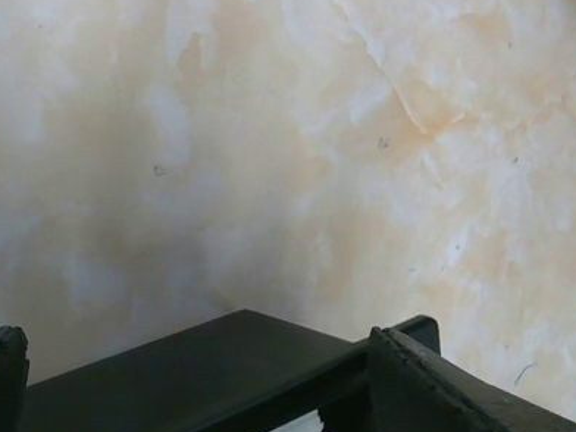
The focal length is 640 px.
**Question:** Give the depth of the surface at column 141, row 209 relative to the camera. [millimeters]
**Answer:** 200 millimeters

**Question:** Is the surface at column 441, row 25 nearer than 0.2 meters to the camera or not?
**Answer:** no

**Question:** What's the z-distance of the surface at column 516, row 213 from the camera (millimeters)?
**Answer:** 323 millimeters

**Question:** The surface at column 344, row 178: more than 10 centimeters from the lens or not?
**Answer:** yes

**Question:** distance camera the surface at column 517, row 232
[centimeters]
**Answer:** 32.4 centimeters

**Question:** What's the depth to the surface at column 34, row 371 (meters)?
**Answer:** 0.180 meters

